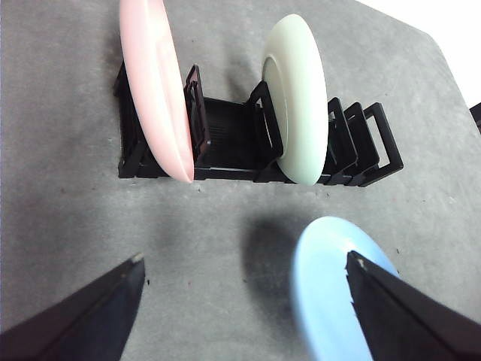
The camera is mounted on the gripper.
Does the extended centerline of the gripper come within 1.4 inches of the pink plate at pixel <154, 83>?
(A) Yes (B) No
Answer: B
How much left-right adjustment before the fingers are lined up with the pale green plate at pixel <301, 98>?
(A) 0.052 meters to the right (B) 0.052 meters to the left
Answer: A
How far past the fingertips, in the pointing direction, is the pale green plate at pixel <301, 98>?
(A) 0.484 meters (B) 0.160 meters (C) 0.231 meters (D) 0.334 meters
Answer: C
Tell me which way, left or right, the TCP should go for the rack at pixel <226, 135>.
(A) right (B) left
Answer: B
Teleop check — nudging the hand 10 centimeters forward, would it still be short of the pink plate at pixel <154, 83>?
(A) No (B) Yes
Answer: B
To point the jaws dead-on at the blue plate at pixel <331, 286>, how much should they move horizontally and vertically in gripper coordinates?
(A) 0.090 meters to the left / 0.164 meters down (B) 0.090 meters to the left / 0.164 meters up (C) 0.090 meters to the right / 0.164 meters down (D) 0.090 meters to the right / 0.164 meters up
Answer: C
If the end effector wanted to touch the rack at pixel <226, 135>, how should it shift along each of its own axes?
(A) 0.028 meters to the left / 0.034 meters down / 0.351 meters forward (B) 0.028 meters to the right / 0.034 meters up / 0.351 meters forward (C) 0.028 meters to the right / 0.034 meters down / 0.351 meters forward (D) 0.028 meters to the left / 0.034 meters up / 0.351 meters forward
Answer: A
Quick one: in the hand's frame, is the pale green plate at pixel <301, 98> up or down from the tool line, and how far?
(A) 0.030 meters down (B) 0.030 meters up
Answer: B
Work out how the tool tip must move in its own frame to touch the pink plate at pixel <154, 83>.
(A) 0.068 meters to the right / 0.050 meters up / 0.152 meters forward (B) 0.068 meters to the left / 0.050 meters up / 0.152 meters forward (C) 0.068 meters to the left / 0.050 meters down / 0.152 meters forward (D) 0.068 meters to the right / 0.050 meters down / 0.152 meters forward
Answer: B
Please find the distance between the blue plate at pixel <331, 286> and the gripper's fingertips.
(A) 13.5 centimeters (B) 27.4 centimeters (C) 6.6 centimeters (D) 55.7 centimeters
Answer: B
